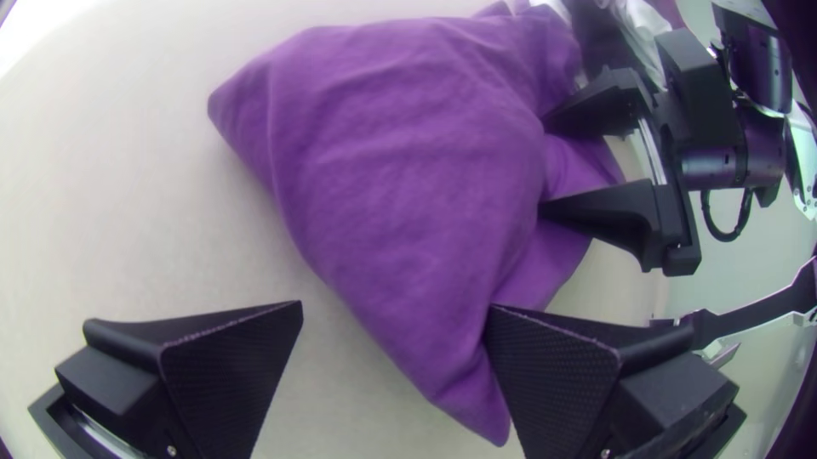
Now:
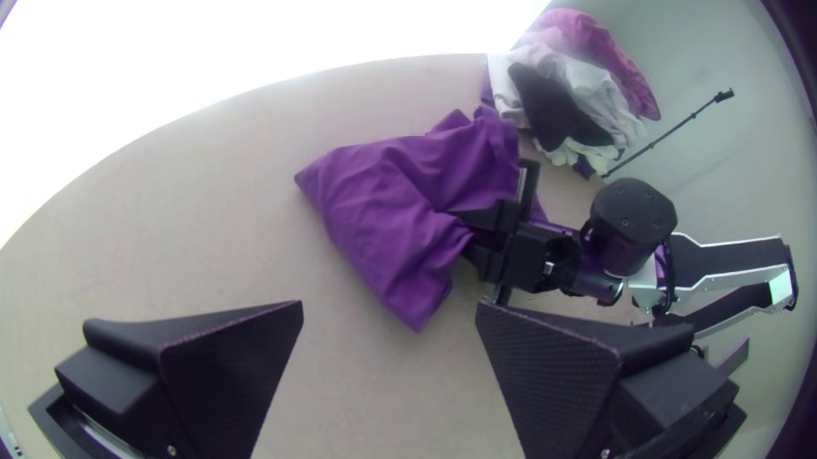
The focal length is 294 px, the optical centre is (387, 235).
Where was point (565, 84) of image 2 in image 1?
[624, 20]
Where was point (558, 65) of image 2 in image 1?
out of view
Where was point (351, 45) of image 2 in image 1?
out of view
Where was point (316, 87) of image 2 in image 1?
out of view
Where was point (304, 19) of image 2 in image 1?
out of view
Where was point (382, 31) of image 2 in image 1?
out of view
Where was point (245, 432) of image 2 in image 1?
on the gripper
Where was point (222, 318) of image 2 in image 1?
on the gripper
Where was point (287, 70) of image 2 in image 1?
out of view
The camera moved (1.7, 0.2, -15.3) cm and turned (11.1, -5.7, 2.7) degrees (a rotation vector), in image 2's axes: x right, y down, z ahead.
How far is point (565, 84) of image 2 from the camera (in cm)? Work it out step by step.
In image 1: (624, 20)
Lens distortion: too large to triangulate
Estimated depth: about 37.1 cm
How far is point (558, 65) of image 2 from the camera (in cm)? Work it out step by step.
In image 1: out of view, so can't triangulate
Estimated depth: about 35.7 cm
